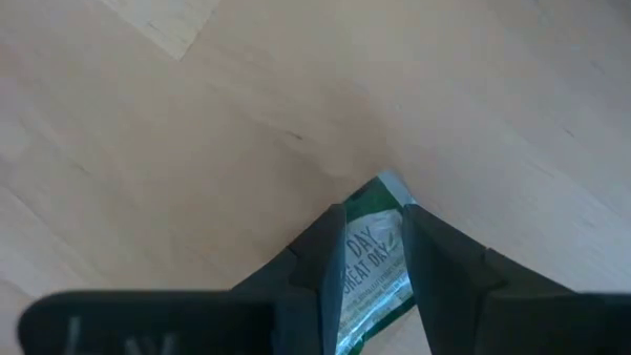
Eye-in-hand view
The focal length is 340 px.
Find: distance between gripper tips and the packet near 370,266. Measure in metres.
0.014
